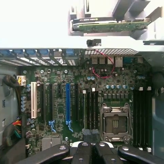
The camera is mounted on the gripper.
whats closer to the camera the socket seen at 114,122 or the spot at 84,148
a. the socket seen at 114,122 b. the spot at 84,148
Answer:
b. the spot at 84,148
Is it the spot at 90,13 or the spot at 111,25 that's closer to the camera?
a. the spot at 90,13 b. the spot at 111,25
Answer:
b. the spot at 111,25
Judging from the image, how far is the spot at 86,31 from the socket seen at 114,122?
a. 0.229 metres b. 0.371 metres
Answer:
a. 0.229 metres
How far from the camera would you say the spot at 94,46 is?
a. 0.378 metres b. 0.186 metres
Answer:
b. 0.186 metres
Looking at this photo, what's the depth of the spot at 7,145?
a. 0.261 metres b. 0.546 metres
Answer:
a. 0.261 metres
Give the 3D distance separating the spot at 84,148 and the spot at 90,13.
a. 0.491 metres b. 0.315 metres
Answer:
b. 0.315 metres
